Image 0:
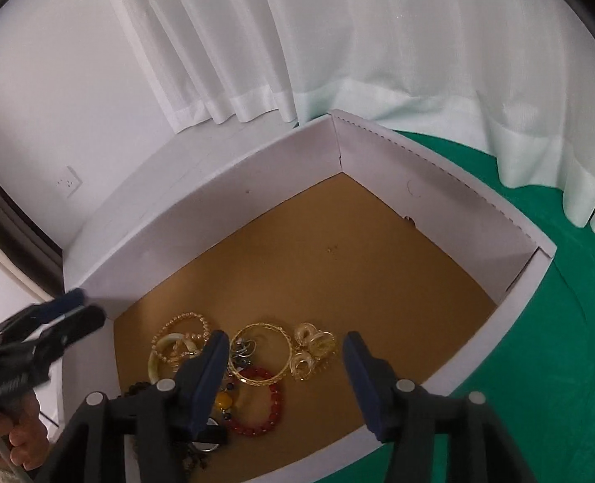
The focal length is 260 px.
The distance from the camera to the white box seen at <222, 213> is 32.3 cm.
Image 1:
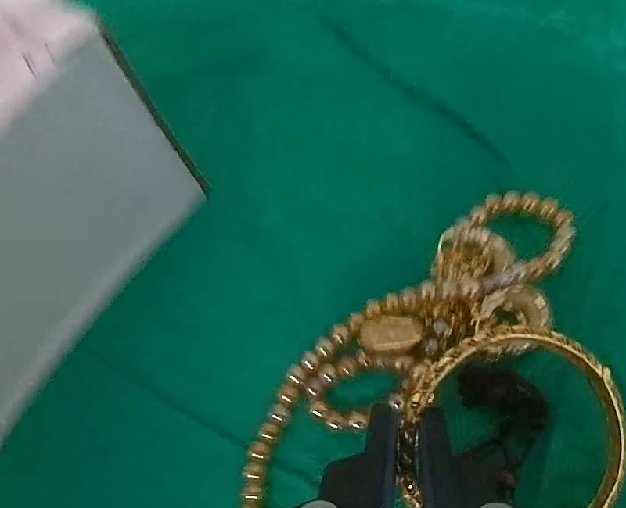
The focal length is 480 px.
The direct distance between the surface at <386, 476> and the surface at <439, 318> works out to 6.7 cm.
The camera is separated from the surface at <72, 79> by 14.3 cm.
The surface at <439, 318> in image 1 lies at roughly 14.4 cm from the camera.
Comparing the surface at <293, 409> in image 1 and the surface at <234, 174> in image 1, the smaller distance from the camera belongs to the surface at <293, 409> in image 1.
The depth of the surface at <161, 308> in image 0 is 30.5 cm.
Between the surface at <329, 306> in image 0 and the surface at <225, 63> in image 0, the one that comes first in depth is the surface at <329, 306> in image 0.
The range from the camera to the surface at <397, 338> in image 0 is 21.2 cm.
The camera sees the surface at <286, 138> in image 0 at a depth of 30.2 cm.
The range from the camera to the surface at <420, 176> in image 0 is 23.1 cm.
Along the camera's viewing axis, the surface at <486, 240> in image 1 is 15.4 cm out.
